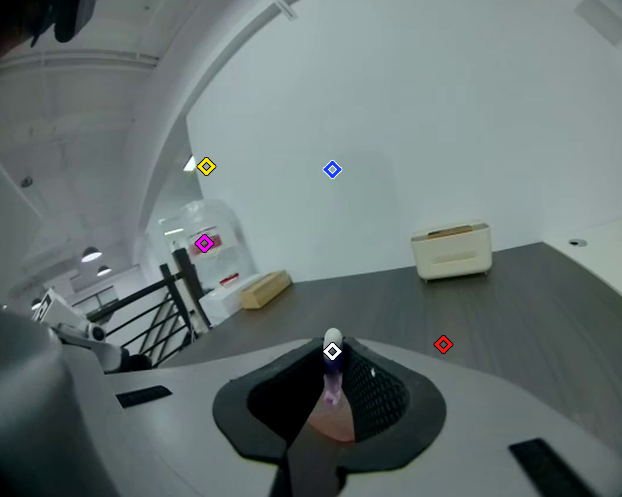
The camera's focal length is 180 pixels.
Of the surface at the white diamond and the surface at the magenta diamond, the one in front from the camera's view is the surface at the white diamond.
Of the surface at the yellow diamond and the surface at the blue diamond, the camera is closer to the surface at the blue diamond.
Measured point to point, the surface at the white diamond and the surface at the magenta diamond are 90cm apart.
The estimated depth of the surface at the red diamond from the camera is 23cm.
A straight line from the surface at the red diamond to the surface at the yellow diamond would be 138cm long.
